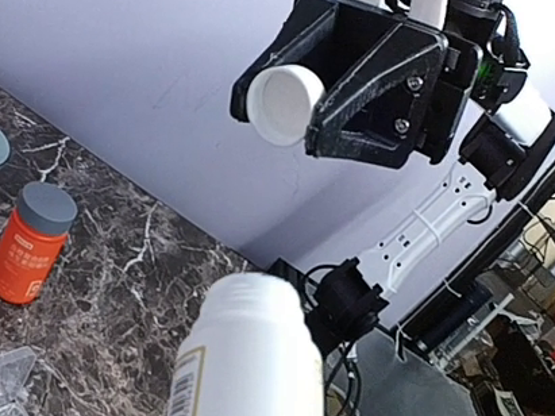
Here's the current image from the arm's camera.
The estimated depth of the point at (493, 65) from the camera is 285 millimetres.
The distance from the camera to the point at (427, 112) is 211 millimetres.
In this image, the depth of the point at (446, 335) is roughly 878 millimetres.
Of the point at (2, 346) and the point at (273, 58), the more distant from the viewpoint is the point at (2, 346).
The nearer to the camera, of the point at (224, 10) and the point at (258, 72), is the point at (258, 72).
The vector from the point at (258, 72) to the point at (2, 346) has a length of 321 millimetres.
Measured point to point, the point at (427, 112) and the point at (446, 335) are 781 millimetres apart.
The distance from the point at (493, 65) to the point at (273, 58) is 190 millimetres.
